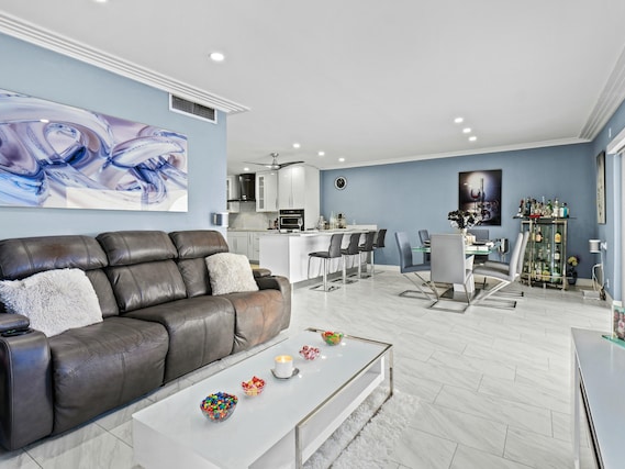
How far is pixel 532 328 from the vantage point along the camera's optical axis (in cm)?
371

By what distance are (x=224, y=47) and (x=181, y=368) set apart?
2513mm

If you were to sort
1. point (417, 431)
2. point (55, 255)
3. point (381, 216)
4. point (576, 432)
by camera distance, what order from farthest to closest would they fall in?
point (381, 216) > point (55, 255) > point (417, 431) > point (576, 432)

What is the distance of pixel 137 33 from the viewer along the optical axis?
105 inches

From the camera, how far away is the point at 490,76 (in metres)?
3.41

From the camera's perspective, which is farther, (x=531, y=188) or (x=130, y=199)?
(x=531, y=188)

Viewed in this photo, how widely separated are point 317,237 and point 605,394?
5574mm

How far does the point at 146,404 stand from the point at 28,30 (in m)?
2.75

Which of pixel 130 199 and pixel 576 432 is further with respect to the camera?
pixel 130 199

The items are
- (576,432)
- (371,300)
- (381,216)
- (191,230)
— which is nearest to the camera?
(576,432)

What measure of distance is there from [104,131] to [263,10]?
1.76 m

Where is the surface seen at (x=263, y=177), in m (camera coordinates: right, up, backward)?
(-1.29, 1.49, -9.19)

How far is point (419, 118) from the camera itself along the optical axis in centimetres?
480

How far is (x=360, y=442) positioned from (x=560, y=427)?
1.13 meters

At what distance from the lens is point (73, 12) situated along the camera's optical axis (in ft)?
7.82

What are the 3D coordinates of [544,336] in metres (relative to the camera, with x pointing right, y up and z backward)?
(2.30, -1.01, -3.46)

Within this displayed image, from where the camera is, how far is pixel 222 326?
9.14 feet

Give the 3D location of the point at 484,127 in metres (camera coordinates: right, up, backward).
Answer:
(2.59, 1.60, -5.26)

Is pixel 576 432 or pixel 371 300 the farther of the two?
pixel 371 300

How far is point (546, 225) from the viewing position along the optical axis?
6.03 meters

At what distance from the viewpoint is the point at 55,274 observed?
2355mm

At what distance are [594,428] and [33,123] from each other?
12.0 ft

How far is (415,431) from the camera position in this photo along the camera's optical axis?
1.92 meters
